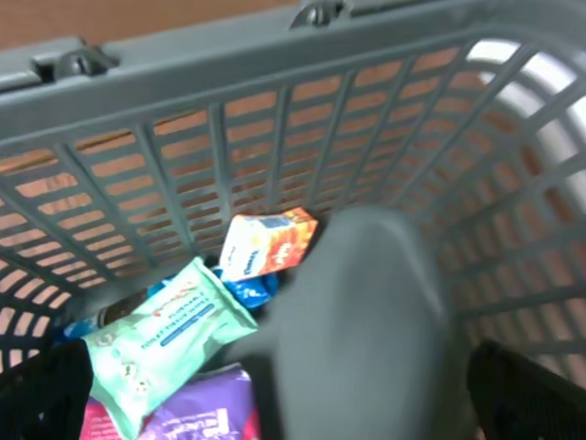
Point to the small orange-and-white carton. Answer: x=265, y=240
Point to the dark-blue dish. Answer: Not visible
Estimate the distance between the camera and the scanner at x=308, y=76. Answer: Not in this picture
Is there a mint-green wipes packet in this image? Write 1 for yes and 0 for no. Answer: 1
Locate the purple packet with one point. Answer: x=204, y=410
